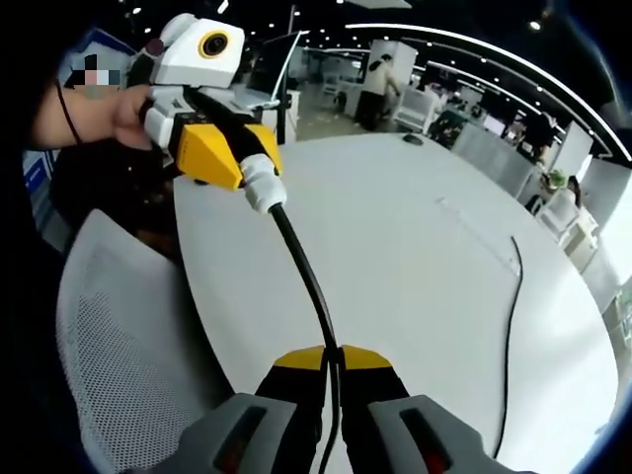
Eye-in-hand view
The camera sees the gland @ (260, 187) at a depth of 0.094 m.
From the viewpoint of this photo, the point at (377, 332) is 0.253 m away.
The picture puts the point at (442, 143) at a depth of 2.172 m.
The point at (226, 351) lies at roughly 0.211 m from the camera.
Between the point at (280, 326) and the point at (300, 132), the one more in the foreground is the point at (280, 326).
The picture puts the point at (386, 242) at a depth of 0.366 m.
